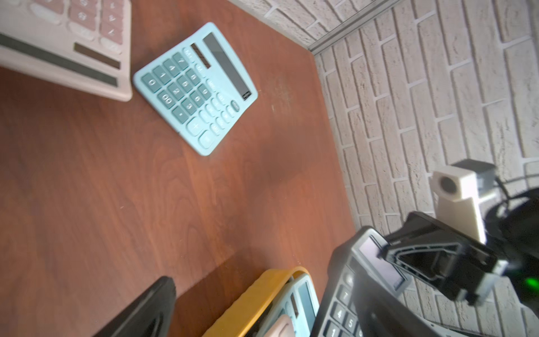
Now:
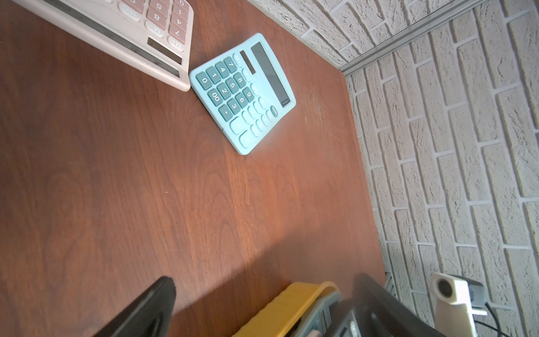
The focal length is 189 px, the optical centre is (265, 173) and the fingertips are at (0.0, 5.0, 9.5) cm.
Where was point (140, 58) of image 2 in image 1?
[64, 71]
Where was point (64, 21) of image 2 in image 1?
out of view
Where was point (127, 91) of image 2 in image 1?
[59, 106]
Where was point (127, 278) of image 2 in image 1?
[88, 299]
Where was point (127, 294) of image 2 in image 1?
[90, 313]
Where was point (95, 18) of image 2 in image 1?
[2, 30]
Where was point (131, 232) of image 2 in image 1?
[87, 255]
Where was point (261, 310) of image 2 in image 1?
[235, 300]
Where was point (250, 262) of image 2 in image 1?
[221, 259]
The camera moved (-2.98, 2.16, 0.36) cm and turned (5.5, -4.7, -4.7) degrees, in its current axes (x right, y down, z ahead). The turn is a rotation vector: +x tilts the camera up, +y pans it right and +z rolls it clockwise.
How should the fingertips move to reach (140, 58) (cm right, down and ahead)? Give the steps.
Match in image 1: (64, 71)
Lens distortion: small
Without the rotation = (64, 71) rotated by (-5.5, 4.7, 4.7) degrees = (109, 86)
Parallax in x = 109 - 140 = -31 px
Pixels from centre = 109 - 265 = -156 px
Depth = (focal length * move right - pixels from centre * move ahead) / parallax = (189 * (-2.98) - (-156) * 0.36) / (-31) = (-563.22 - (-56.16)) / (-31) = -507.06 / (-31) = 16.4 cm
Right of the camera: about -10.8 cm
Down from the camera: about -9.4 cm
From the fingertips = (right, down, depth) - fingertips = (-10.8, -9.4, 16.4) - (0.0, 5.0, 9.5) = (-10.8, -14.4, 6.9) cm
Between the fingers? no
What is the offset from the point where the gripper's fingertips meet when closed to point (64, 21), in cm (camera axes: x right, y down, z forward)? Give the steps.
Match in image 1: out of view, so can't triangulate
Estimated depth: about 13.6 cm
Right of the camera: about -14.4 cm
Down from the camera: about -10.3 cm
From the fingertips = (right, down, depth) - fingertips = (-14.4, -10.3, 13.6) - (0.0, 5.0, 9.5) = (-14.4, -15.3, 4.1) cm
Between the fingers? no
